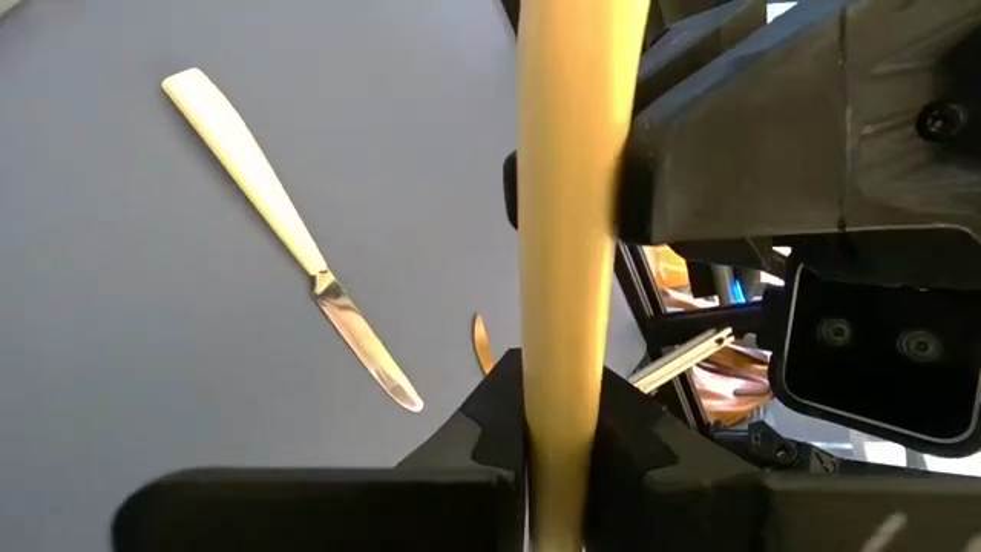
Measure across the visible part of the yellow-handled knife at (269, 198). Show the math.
Actual span ≈ 21.7 cm
Endpoints: (179, 72), (421, 408)
Span in pixels = √((421 − 179)² + (408 − 72)²) = 414 px
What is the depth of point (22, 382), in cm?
16.7
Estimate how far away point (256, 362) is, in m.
0.23
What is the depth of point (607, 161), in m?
0.06
